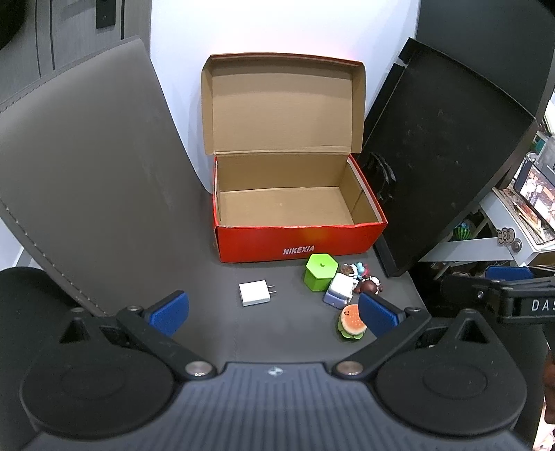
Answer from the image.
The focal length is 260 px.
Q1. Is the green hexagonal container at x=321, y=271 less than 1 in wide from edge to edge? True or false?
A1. false

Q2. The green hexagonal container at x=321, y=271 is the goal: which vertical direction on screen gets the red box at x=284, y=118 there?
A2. down

